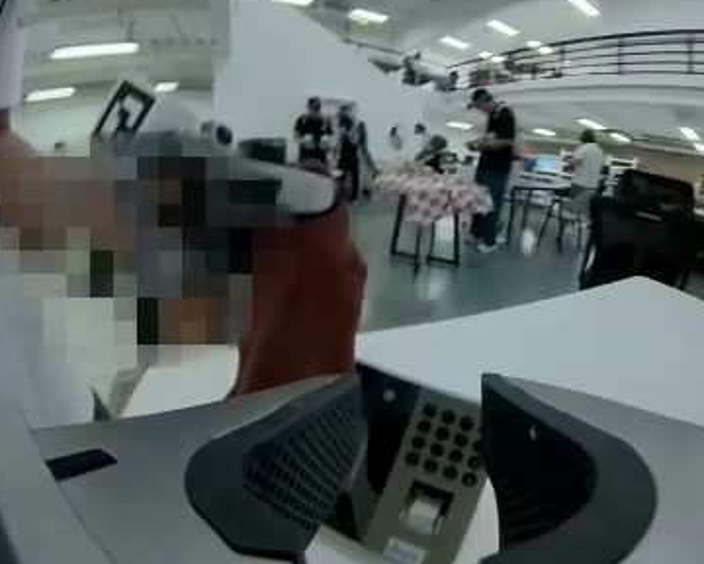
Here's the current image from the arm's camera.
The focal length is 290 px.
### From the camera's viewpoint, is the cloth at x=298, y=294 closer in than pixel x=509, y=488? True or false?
False

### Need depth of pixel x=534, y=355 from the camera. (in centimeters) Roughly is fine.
Around 39 centimeters.

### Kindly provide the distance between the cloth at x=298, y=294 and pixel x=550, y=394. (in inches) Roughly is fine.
Roughly 6 inches.

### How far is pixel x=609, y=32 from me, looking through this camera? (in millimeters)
Roughly 2441 millimeters from the viewpoint.

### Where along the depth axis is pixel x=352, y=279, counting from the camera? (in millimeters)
About 193 millimeters.

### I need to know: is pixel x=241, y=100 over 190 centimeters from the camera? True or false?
True

